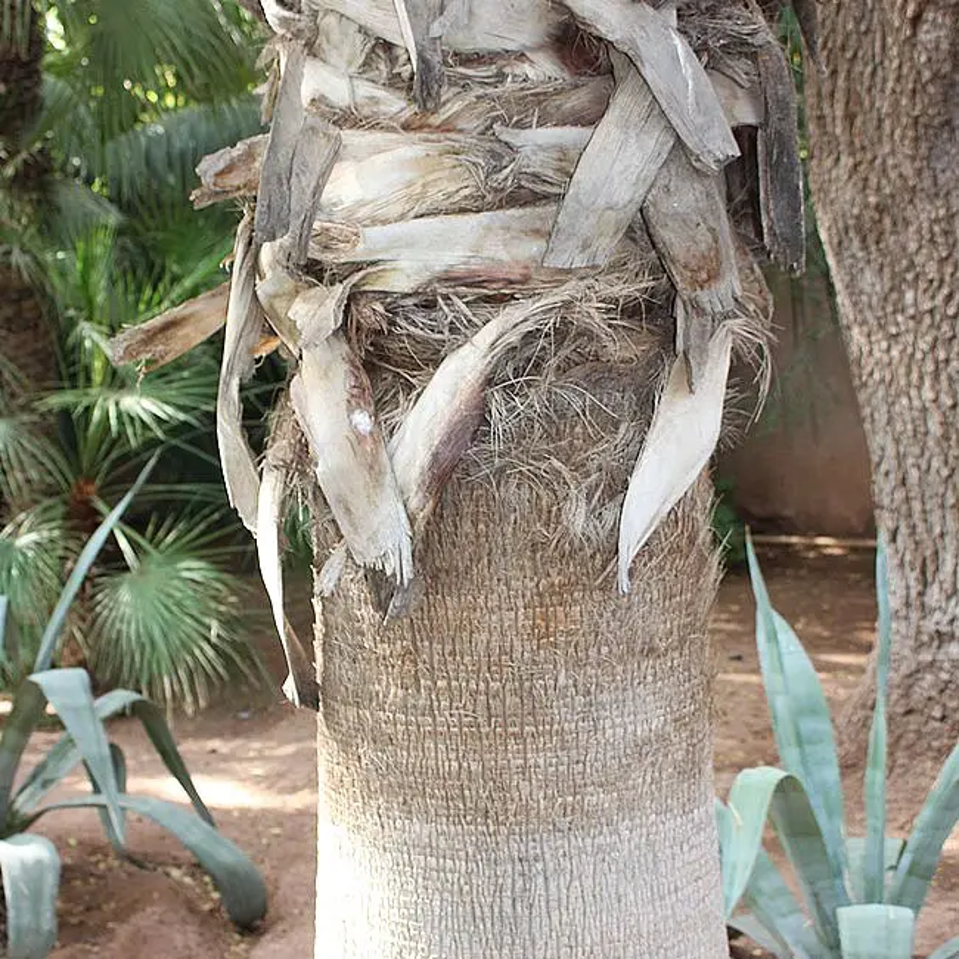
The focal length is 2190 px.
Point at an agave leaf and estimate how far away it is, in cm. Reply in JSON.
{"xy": [877, 745], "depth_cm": 350.8}
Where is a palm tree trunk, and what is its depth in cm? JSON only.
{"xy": [523, 753], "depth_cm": 246.7}
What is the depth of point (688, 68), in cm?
237.8
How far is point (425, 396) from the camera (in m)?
2.42
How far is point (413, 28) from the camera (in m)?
2.34
